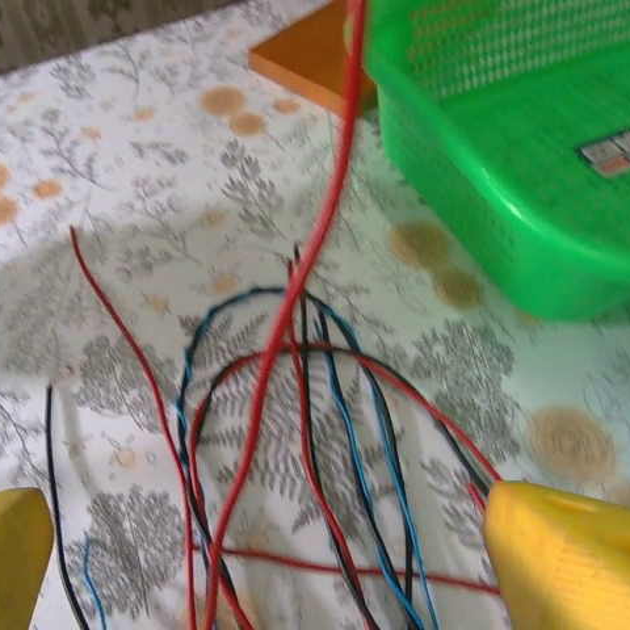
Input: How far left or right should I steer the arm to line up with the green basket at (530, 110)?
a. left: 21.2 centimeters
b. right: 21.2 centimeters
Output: b. right: 21.2 centimeters
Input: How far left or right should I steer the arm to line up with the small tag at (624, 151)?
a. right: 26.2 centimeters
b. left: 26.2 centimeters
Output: a. right: 26.2 centimeters
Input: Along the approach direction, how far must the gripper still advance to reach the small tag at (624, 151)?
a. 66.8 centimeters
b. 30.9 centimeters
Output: b. 30.9 centimeters
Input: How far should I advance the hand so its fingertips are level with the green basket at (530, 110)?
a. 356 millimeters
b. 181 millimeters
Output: a. 356 millimeters
